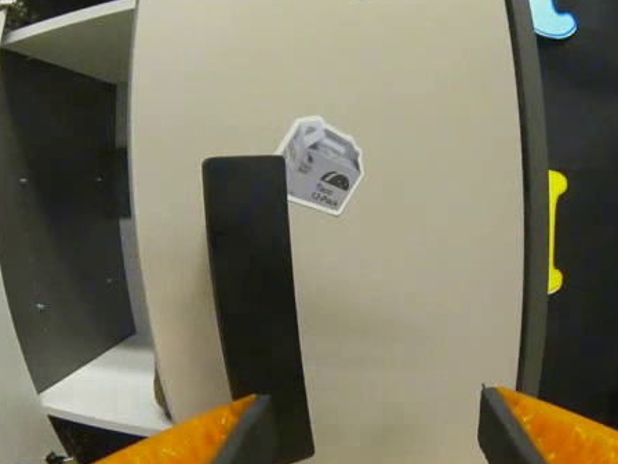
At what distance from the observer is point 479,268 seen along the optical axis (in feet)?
0.97

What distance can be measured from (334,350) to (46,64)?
1.606 ft

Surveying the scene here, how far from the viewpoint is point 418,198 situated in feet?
0.94

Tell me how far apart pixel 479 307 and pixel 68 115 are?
539 millimetres

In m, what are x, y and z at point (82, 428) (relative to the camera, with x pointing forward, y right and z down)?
(0.458, -0.295, 0.285)

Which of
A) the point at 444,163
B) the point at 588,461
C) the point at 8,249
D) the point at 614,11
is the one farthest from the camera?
the point at 614,11

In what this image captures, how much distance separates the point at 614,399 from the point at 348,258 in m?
1.24

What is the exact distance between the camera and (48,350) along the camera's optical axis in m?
0.45

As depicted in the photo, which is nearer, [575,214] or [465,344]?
[465,344]

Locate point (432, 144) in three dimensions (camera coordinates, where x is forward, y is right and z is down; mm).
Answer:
(282, 82, -66)

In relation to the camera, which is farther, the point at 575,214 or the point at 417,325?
the point at 575,214

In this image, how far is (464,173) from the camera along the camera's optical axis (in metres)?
0.29

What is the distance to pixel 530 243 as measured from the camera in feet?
0.97

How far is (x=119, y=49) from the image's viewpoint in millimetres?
446

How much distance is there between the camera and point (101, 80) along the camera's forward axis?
572 mm

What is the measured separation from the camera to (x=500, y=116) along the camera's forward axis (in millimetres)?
283

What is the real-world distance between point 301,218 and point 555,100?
895mm

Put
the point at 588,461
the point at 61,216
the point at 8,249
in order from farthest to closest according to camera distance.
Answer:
the point at 61,216 → the point at 8,249 → the point at 588,461

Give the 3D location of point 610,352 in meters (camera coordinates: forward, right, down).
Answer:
(0.965, 0.808, 0.397)

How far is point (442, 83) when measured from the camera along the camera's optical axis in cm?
27.6

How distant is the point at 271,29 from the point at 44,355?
46.8cm

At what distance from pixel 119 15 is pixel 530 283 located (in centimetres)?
45.1

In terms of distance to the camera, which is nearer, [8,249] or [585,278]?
[8,249]
